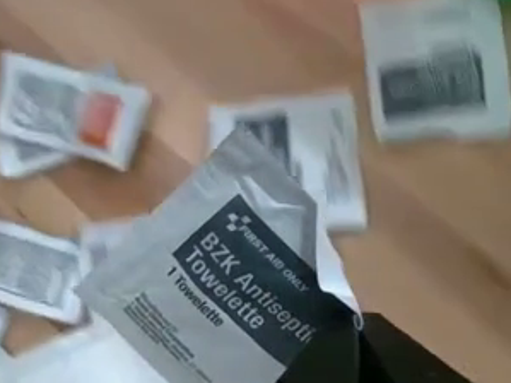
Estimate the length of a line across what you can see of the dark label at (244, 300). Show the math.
Physical size: about 2.2 cm
Edge pixels: (218, 326), (293, 253)
Size in the image = sqrt((293 - 218)^2 + (326 - 253)^2) = 105 px
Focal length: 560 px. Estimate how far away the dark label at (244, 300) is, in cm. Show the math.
Depth = focal length * physical size / size in the image = 560 * 2.2 / 105 = 11.7 cm
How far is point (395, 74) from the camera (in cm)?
20.4
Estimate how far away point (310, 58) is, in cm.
21.3
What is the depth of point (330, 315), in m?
0.111
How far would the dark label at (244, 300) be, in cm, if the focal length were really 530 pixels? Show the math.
Depth = focal length * physical size / size in the image = 530 * 2.2 / 105 = 11.1 cm
